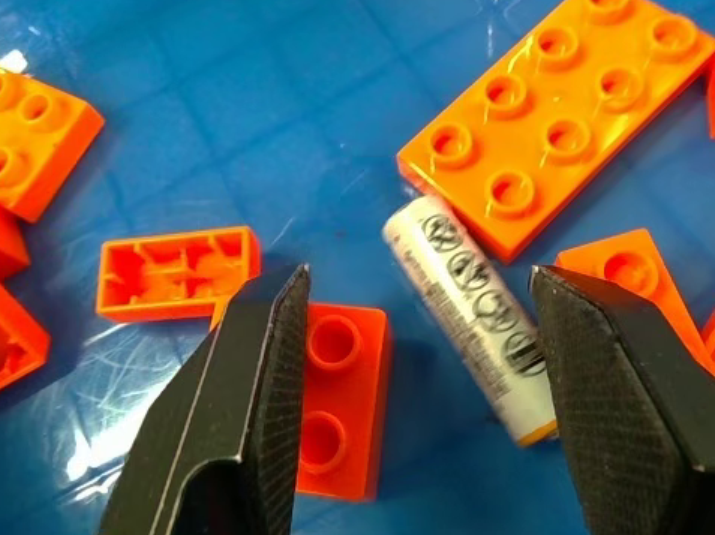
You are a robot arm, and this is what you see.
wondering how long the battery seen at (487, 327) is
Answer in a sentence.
I make the battery seen at (487, 327) about 49 mm.

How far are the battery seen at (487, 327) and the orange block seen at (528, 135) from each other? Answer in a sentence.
They're about 43 mm apart.

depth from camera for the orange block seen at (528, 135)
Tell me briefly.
122 mm, roughly.

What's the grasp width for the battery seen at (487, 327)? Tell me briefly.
14 mm, roughly.

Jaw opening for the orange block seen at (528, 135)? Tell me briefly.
32 mm

